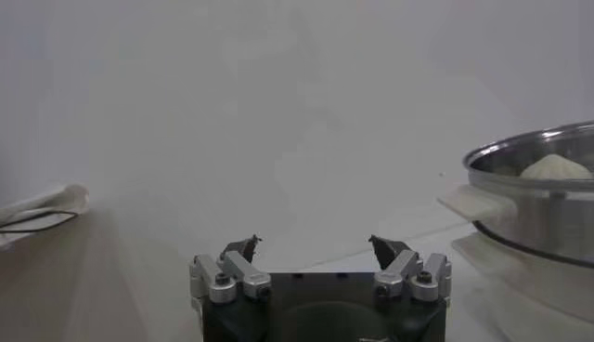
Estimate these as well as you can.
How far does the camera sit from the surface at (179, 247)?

67.9 cm

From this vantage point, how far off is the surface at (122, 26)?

57.9 cm

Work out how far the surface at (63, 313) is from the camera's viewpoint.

69.3 cm

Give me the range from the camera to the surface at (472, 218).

29.6 cm

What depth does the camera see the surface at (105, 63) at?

59.0 cm

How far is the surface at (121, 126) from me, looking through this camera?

61.6 cm

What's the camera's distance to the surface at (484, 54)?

64.6 cm

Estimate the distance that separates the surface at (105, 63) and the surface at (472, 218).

67.2 cm

